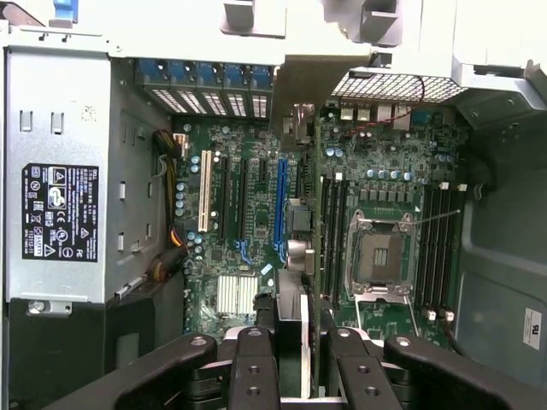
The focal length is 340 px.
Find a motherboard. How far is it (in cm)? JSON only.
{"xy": [394, 178], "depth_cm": 37.0}
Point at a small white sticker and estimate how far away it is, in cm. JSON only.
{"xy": [532, 318], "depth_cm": 27.4}
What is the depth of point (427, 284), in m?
0.37
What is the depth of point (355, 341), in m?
0.10
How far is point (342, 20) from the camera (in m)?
0.38
